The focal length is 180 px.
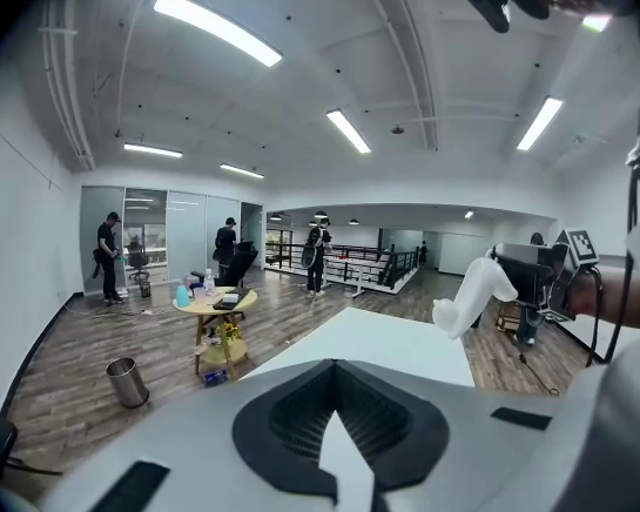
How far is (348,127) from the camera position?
2287 millimetres

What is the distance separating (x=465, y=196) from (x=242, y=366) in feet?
15.33

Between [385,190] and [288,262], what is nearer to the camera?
[385,190]

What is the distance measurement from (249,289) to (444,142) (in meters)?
4.45

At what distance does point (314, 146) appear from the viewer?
4.28 metres

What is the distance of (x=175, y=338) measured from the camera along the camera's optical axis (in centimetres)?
167.2

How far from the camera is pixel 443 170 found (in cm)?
316.8

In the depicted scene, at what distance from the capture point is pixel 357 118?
2990 millimetres

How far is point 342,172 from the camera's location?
14.691 ft

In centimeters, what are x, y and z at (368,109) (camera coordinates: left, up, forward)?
(-82.1, 269.7, 271.7)

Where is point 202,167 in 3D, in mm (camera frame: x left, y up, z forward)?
(3300, 2527, 4342)

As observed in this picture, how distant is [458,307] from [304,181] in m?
5.46

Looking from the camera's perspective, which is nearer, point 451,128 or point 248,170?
point 451,128

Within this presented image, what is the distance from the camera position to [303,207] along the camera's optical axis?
5.25 meters

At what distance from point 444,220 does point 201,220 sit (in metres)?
7.17

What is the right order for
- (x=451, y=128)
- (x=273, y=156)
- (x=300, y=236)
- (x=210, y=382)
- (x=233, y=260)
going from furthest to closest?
1. (x=300, y=236)
2. (x=273, y=156)
3. (x=451, y=128)
4. (x=233, y=260)
5. (x=210, y=382)

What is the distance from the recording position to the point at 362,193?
4.21 meters

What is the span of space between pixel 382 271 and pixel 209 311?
13.731 feet

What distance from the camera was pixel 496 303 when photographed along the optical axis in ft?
10.25

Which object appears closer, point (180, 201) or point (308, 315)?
point (308, 315)

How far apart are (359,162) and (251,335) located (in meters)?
4.39

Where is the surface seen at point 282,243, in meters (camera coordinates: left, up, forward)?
(1.275, 0.425, 6.012)

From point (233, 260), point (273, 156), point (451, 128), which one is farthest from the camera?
point (273, 156)
